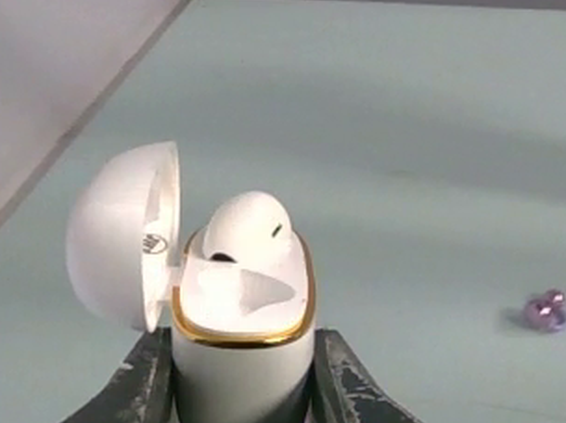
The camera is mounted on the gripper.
[request] Relative to the white charging case near 141,275, is steering to the right a move toward or away from it? Answer in JSON.
[reply] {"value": "away from"}
[request] Scanning this image right to left, as in Arabic, would you reach the white charging case near 141,275 before or after the centre? Answer in JSON.
[reply] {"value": "after"}
